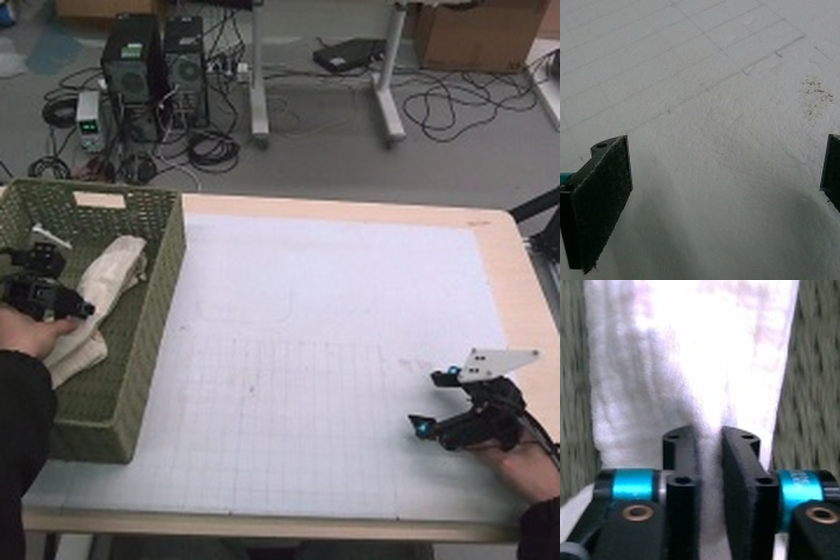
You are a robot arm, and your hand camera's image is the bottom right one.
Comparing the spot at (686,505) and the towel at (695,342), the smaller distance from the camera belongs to the spot at (686,505).
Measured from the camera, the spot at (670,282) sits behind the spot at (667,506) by 33 millimeters.
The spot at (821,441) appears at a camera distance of 154 millimeters.
